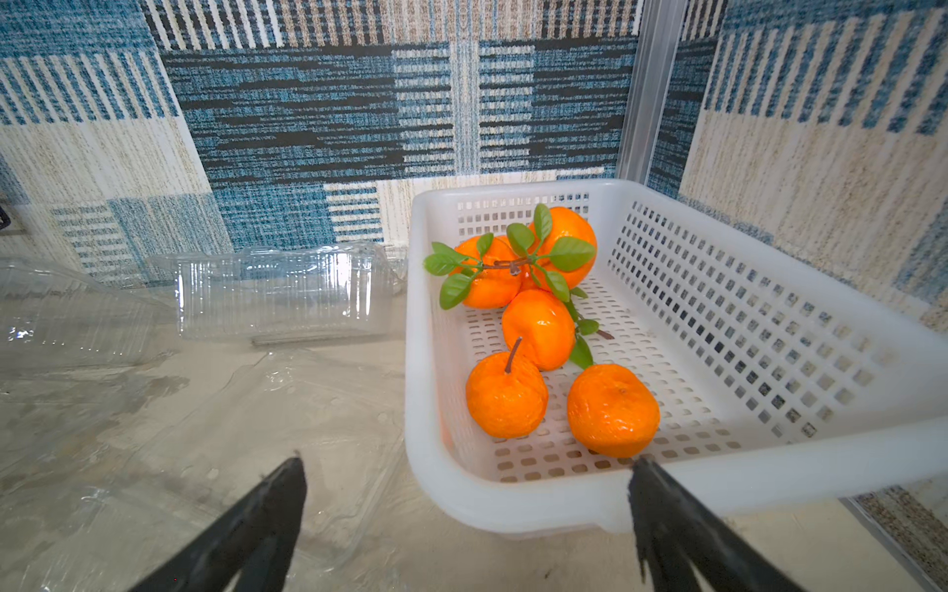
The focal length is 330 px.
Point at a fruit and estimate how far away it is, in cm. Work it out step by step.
Location: (613, 414)
Edges: (581, 442), (641, 382)
Size in pixels = √((641 − 581)² + (442 − 382)²) = 85 px
Real size ≈ 5.5 cm
Depth = focal length × real size / size in pixels = 330 × 5.5 / 85 = 21.4 cm
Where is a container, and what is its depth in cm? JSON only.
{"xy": [90, 309], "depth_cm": 40.6}
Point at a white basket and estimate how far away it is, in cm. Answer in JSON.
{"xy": [771, 360], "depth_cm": 22.9}
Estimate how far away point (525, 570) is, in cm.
18.5
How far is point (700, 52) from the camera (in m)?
0.345
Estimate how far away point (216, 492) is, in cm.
22.3
